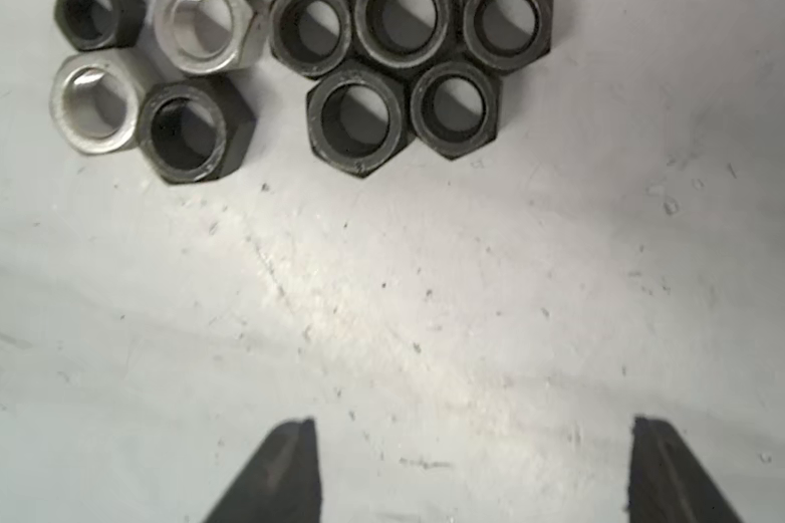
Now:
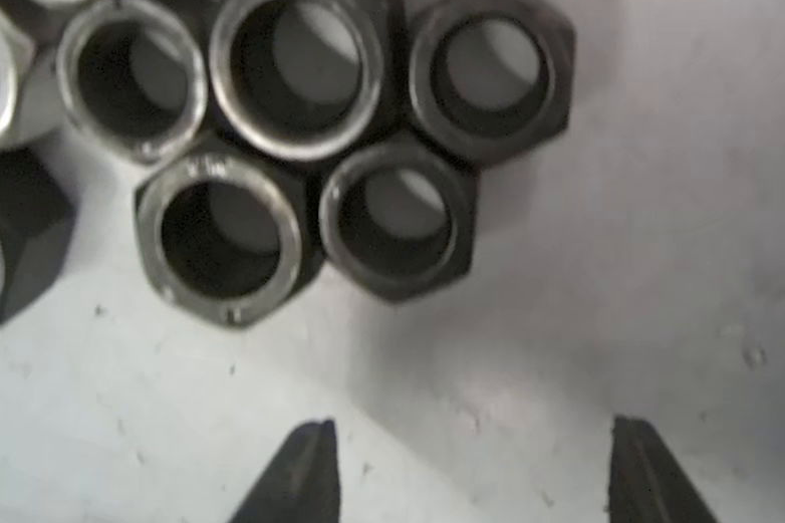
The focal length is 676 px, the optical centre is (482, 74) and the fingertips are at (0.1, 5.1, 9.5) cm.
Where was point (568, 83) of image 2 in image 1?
[550, 29]
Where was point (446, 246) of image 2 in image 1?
[481, 123]
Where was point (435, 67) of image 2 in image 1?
[477, 18]
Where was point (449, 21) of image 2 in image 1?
out of view
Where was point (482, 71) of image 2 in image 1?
[502, 27]
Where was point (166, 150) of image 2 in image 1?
[325, 69]
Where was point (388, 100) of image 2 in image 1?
[451, 36]
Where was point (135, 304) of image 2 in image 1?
[288, 181]
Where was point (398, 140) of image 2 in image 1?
[456, 59]
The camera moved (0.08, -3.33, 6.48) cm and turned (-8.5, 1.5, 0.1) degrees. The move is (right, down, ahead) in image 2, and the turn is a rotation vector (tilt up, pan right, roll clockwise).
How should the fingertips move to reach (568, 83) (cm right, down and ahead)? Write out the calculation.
Match in image 1: (550, 29)
Lens distortion: small
Corrected for the turn = (550, 29) rotated by (8.5, -1.5, -0.1) degrees = (533, -73)
Shift in y = -73 - 83 = -156 px
Pixels from centre = -73 - 74 = -147 px
Depth = (focal length * move down - pixels from centre * move ahead) / shift = (676 * (-3.33) - (-147) * 6.48) / (-156) = (-2251.08 - (-952.56)) / (-156) = -1298.52 / (-156) = 8.3 cm
Right of the camera = (x - centre x) * depth / focal length = (568 - 482) * 8.3 / 676 = 1.1 cm
Down from the camera = (y - centre y) * depth / focal length = (83 - 74) * 8.3 / 676 = 0.1 cm
Offset = (right, down, depth) - fingertips = (1.1, 0.1, 8.3) - (0.1, 5.1, 9.5) = (1.0, -5.0, -1.2) cm
Between the fingers? no
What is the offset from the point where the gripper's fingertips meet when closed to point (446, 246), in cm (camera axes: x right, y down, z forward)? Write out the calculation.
Match in image 1: (481, 123)
Lens distortion: small
Corrected for the turn = (481, 123) rotated by (8.5, -1.5, -0.1) degrees = (463, 23)
Shift in y = 23 - 246 = -223 px
Pixels from centre = 23 - 74 = -51 px
Depth = (focal length * move down - pixels from centre * move ahead) / shift = (676 * (-3.33) - (-51) * 6.48) / (-223) = (-2251.08 - (-330.48)) / (-223) = -1920.6 / (-223) = 8.6 cm
Right of the camera ≈ -0.5 cm
Down from the camera ≈ 2.0 cm
Offset = (right, down, depth) - fingertips = (-0.5, 2.0, 8.6) - (0.1, 5.1, 9.5) = (-0.6, -3.1, -0.9) cm
Between the fingers? no
